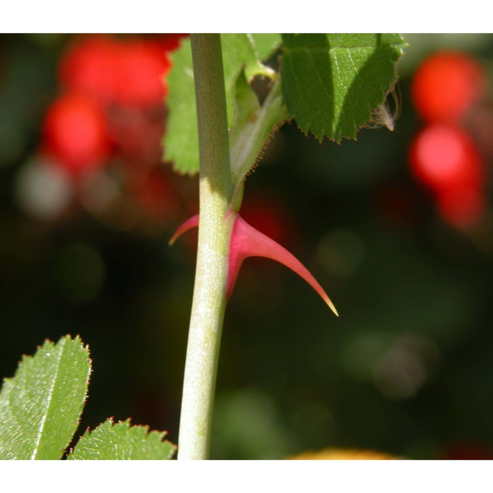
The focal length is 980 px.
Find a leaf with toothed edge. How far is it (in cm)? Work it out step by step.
Location: (185, 93)
Edge pixels: (163, 159), (250, 35)
Apparent size = √((250 - 163)² + (159 - 35)²) = 151 px
Physical size ≈ 1.7 cm
Depth = focal length × physical size / apparent size = 980 × 1.7 / 151 = 11.0 cm
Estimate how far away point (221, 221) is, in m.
0.078
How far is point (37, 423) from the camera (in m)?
0.080
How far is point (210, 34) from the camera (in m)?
0.077
